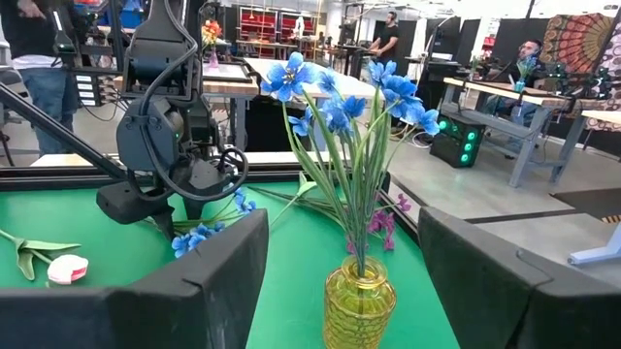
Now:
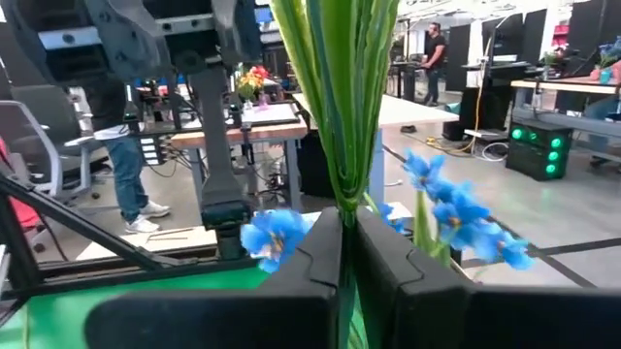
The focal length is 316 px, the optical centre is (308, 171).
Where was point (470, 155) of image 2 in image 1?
[401, 140]
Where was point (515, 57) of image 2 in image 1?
[450, 57]
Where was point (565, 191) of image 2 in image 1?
[473, 177]
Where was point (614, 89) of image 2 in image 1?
[519, 96]
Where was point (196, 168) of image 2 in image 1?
hidden
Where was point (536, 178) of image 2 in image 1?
[452, 165]
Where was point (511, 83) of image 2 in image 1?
[444, 80]
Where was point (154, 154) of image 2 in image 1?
[91, 94]
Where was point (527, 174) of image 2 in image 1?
[446, 161]
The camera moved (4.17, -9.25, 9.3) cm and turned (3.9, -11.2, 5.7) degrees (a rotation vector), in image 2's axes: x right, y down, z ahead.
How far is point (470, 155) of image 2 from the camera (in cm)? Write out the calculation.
Same point in image 1: (401, 140)
Lens distortion: small
Without the rotation = (401, 140) rotated by (-3.9, 11.2, -5.7) degrees = (469, 147)
Disparity in y = 147 - 155 = -8 px, too small to triangulate
Depth ≈ 353.2 cm
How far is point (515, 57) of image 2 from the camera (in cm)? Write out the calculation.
Same point in image 1: (450, 57)
Lens distortion: small
Without the rotation = (450, 57) rotated by (-3.9, 11.2, -5.7) degrees = (515, 52)
Disparity in y = 52 - 57 = -5 px, too small to triangulate
Depth ≈ 324.9 cm
